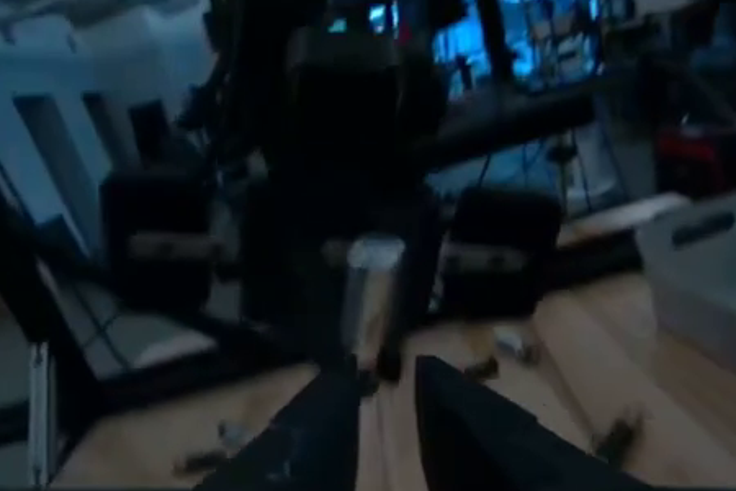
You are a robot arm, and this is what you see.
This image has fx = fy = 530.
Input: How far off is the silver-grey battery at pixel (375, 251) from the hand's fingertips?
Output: The fingertips are 0.042 meters from the silver-grey battery at pixel (375, 251).
